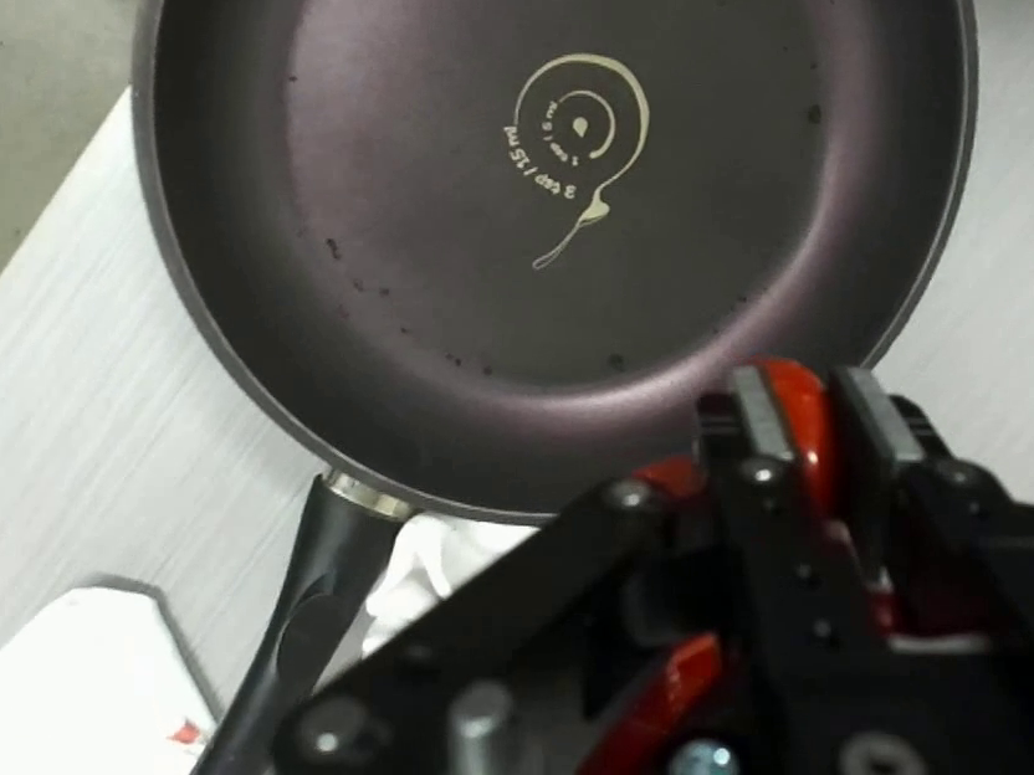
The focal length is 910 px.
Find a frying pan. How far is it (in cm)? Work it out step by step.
Position in the image: (557, 114)
Edges: (199, 326), (899, 326)
Apparent size = 899 - 199 = 700 px
Real size ~ 27.1 cm
Distance from the camera = focal length * real size / apparent size = 910 * 27.1 / 700 = 35.2 cm
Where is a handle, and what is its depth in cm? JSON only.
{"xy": [352, 518], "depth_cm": 35.9}
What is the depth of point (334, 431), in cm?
32.5
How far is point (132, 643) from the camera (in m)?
0.395
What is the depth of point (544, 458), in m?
0.390
